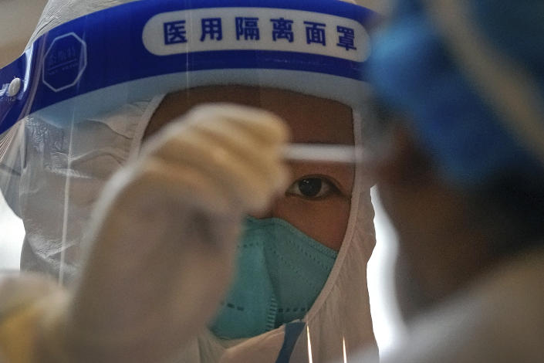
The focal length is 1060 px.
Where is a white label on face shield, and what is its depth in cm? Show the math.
Position in the image: (256, 32)
Opposite edges: (143, 29), (367, 35)
Size in the image = sqrt((367 - 143)**2 + (35 - 29)**2) = 224 px
Physical size ~ 13.8 cm
Depth = focal length * physical size / size in the image = 1060 * 13.8 / 224 = 65.3 cm
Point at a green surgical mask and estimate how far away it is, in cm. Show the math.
Position in the image: (272, 279)
Opposite edges: (229, 337), (305, 235)
Size in the image = sqrt((305 - 229)**2 + (337 - 235)**2) = 127 px
Physical size ~ 7.6 cm
Depth = focal length * physical size / size in the image = 1060 * 7.6 / 127 = 63.4 cm
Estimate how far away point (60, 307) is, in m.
0.525
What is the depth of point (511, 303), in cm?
45.8
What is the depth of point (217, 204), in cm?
49.3
